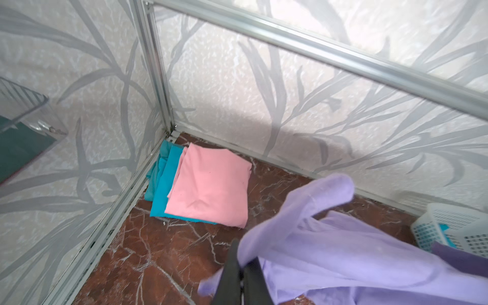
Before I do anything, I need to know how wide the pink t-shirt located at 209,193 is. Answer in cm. About 20.7 cm.
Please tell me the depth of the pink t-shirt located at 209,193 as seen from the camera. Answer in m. It's about 0.480 m away.
